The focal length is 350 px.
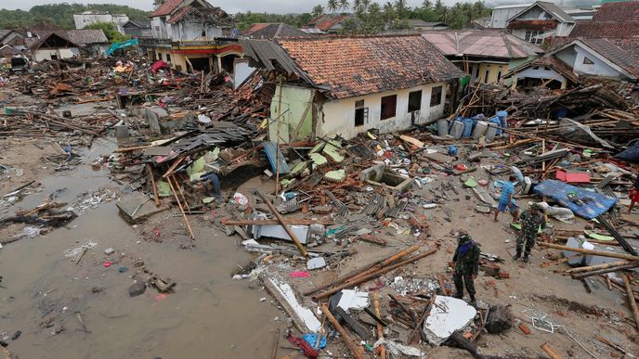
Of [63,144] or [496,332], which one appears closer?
[496,332]

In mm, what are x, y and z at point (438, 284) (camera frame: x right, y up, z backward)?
(2631, -2313, -7805)

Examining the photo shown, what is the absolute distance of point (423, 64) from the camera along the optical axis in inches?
747

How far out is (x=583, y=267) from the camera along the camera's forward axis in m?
7.81

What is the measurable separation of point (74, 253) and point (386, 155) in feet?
37.4

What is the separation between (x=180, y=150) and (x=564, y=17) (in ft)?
157

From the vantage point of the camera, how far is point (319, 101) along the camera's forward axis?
14148mm

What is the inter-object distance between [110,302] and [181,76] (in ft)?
99.6

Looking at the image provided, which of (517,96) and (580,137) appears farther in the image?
(517,96)

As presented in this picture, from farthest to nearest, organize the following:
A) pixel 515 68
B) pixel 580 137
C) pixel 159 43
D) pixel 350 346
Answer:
pixel 159 43 > pixel 515 68 > pixel 580 137 > pixel 350 346

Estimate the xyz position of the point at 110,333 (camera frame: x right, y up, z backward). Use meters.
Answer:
(-4.20, -3.09, -7.09)

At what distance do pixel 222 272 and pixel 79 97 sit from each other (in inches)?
1114

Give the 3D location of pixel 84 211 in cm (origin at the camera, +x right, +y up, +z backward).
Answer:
(-795, -110, -1196)

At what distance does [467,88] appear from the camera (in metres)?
21.2

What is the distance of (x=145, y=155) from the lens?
44.7ft

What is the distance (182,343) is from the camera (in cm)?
686

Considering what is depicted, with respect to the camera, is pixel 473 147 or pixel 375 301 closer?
pixel 375 301

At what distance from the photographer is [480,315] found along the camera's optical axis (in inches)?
266

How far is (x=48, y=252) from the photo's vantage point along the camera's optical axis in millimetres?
9727

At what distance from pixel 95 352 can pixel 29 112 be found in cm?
2209

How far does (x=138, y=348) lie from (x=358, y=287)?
4.52 metres

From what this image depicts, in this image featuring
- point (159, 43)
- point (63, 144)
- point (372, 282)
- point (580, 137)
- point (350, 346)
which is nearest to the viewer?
point (350, 346)

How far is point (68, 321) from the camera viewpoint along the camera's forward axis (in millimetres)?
7383
